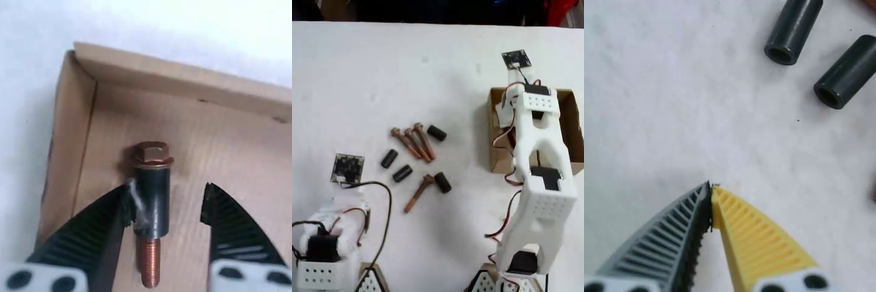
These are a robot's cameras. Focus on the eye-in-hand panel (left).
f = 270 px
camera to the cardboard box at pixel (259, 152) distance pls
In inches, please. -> 5.7 inches
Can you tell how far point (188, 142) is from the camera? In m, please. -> 0.142 meters
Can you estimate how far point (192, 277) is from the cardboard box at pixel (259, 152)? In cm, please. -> 7.9 centimeters
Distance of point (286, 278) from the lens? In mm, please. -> 74 millimeters
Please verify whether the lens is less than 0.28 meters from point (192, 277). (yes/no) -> yes
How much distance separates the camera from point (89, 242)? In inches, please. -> 3.7 inches
